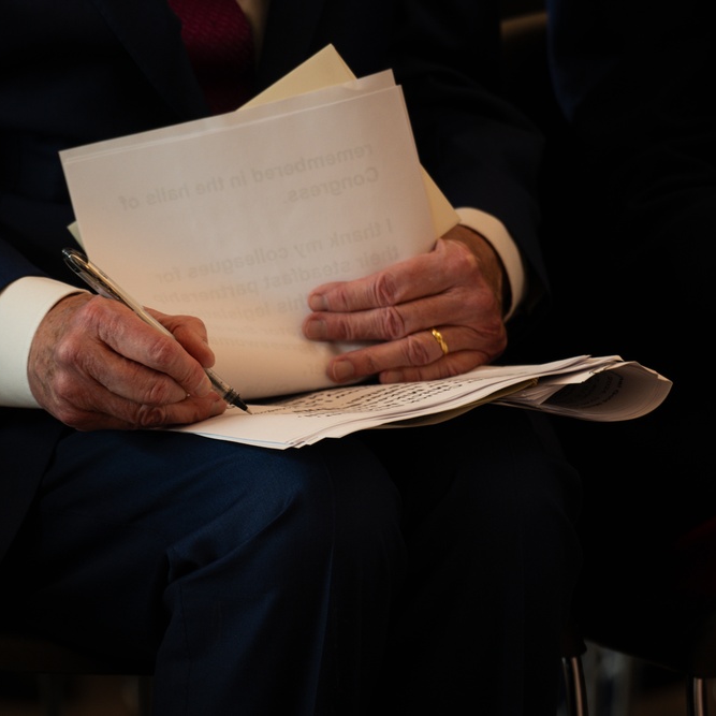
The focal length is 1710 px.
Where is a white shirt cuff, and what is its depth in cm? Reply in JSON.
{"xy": [6, 341], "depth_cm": 102.1}
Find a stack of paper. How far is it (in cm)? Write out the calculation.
Position in the image: (448, 403)
Edges: (173, 428), (667, 381)
Size in the image = √((667 - 173)² + (428 - 381)²) = 496 px
Real size ≈ 27.7 cm
Depth = focal length × real size / size in the image = 1710 × 27.7 / 496 = 95.5 cm
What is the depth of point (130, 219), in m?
1.043
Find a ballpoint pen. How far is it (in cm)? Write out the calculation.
Position in the image: (139, 310)
Edges: (61, 250), (250, 411)
Size in the image = √((250 - 61)² + (411 - 250)²) = 248 px
Real size ≈ 13.9 cm
Depth = focal length × real size / size in the image = 1710 × 13.9 / 248 = 95.8 cm
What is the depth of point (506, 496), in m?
1.017
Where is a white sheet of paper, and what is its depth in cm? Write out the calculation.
Position in the image: (256, 218)
Edges: (91, 257), (420, 179)
Size in the image = √((420 - 91)² + (257 - 179)²) = 338 px
Real size ≈ 20.6 cm
Depth = focal length × real size / size in the image = 1710 × 20.6 / 338 = 104.2 cm
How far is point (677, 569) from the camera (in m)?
1.122
